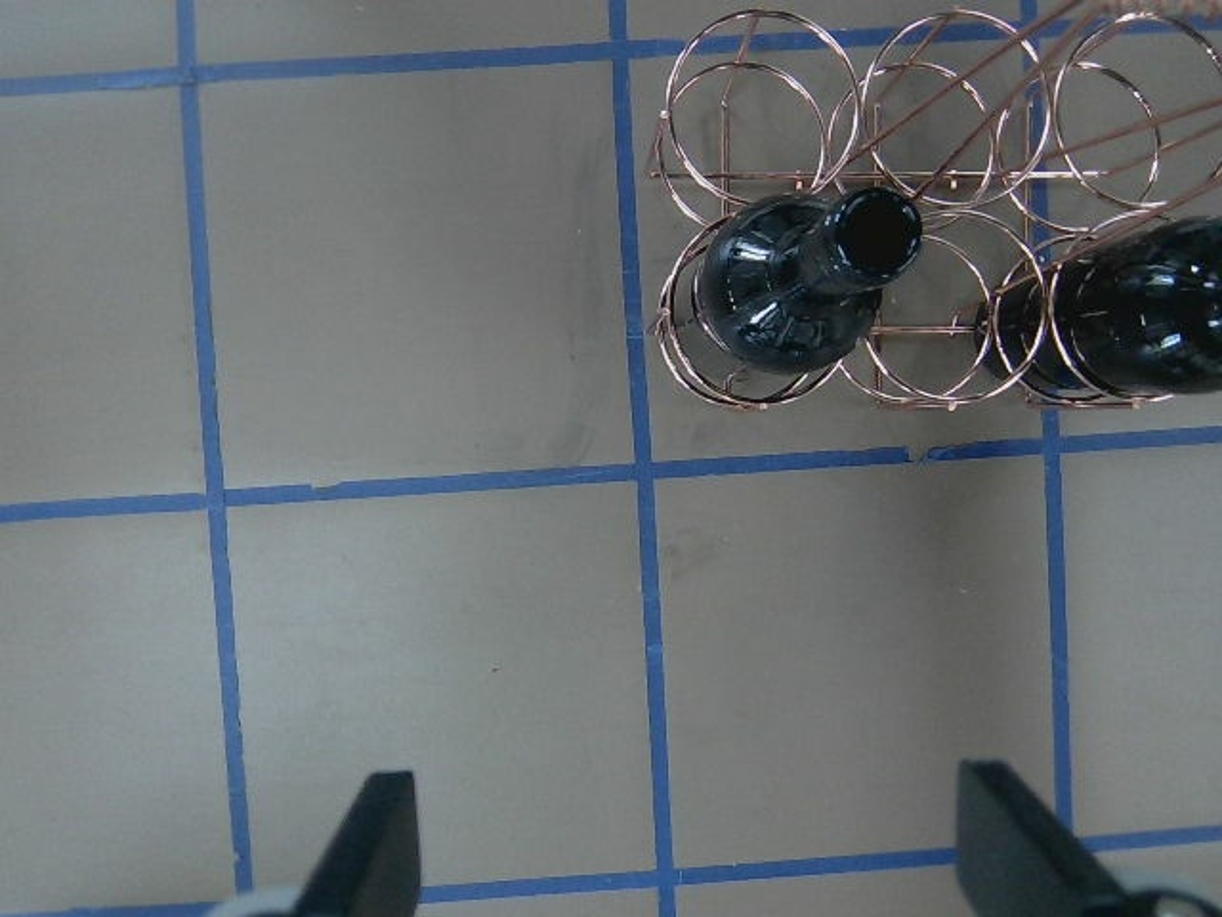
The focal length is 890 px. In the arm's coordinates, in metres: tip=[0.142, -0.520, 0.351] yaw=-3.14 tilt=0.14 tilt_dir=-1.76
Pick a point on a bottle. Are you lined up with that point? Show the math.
Bottle: pixel (795, 268)
Going straight down, the gripper lands at: (623, 574)
Error right in the image ≈ 0.058 m
Error up in the image ≈ 0.128 m
Image right, in the arm's axes = (cos(yaw), sin(yaw)) = (cos(-3.14), sin(-3.14)) = (-1.000, -0.002)
Image up, in the arm's axes = (-sin(yaw), cos(yaw)) = (0.002, -1.000)
Move = error right · image right + error up · image up = 0.058 · (-1.000, -0.002) + 0.128 · (0.002, -1.000) = (-0.058, -0.128) m
Target = tip + move = (0.142, -0.520) + (-0.058, -0.128) = (0.084, -0.648) m
Length of the move = √((-0.058)² + (-0.128)²) = 0.141 m
Lined up (within 0.02 m)? 0.141 ≥ 0.02, so no
